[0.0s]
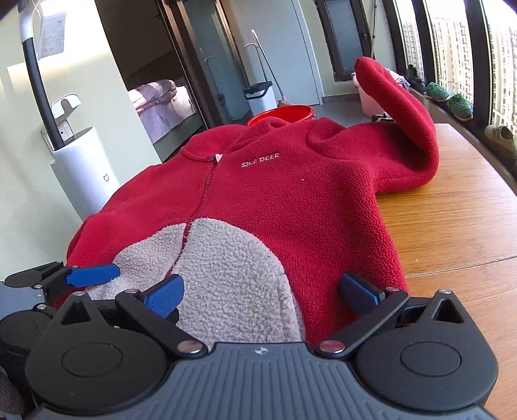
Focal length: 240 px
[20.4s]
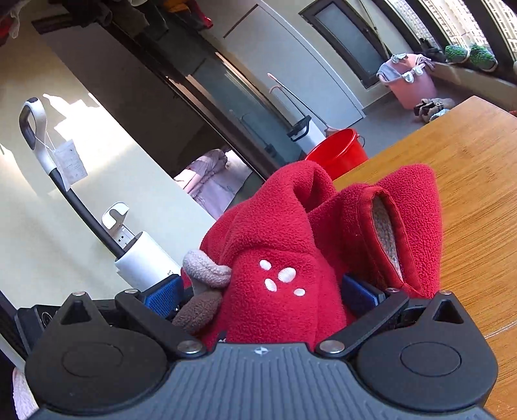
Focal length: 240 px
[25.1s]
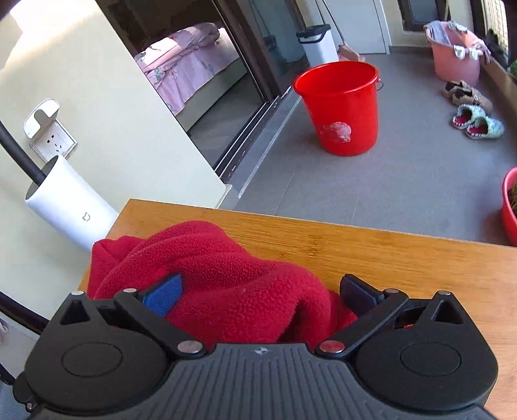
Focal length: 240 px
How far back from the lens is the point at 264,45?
113.0 cm

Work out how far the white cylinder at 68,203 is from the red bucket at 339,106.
84.8 cm

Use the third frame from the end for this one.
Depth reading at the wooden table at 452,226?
14.9 cm

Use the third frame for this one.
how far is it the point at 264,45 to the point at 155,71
68.3 cm

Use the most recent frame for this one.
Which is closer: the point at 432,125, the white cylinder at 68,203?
the white cylinder at 68,203

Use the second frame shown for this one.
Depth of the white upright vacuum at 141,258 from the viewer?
45.8 cm

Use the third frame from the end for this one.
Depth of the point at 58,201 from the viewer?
51.4 cm

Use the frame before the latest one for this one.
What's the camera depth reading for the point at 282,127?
218.9 cm

